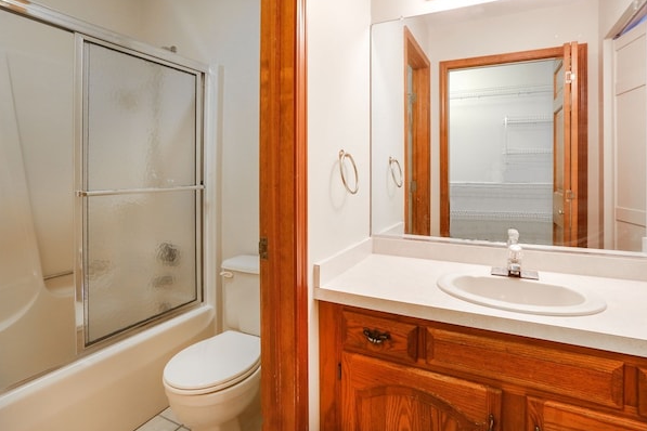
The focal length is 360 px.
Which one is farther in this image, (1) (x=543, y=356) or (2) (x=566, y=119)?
(2) (x=566, y=119)

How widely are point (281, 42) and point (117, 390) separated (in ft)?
5.36

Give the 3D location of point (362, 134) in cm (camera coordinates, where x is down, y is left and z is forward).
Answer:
(-35, -17, 156)

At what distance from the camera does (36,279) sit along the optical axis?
187cm

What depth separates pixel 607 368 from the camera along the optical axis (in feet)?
2.75

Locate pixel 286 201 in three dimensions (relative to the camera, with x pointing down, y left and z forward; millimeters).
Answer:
(-40, 108, 1062)

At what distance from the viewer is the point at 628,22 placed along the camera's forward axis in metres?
1.27

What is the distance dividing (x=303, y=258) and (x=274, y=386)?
1.34 ft

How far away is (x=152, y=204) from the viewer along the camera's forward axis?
6.68ft

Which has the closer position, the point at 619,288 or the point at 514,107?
the point at 619,288

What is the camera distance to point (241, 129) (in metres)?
2.08

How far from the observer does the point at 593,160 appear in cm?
134

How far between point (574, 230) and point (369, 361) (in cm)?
93

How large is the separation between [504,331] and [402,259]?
66cm

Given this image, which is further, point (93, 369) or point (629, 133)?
point (93, 369)

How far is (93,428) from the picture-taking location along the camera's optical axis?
5.03ft

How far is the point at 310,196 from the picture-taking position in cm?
112

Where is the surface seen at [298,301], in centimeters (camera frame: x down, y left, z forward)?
(26, 7, 108)

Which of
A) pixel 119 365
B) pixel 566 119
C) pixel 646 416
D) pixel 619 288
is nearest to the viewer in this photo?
pixel 646 416

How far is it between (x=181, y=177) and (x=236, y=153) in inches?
14.1

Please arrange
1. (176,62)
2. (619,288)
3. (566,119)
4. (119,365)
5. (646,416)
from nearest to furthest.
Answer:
(646,416) < (619,288) < (566,119) < (119,365) < (176,62)

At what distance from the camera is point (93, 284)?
5.70ft

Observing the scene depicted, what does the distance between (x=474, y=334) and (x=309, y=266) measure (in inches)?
20.1
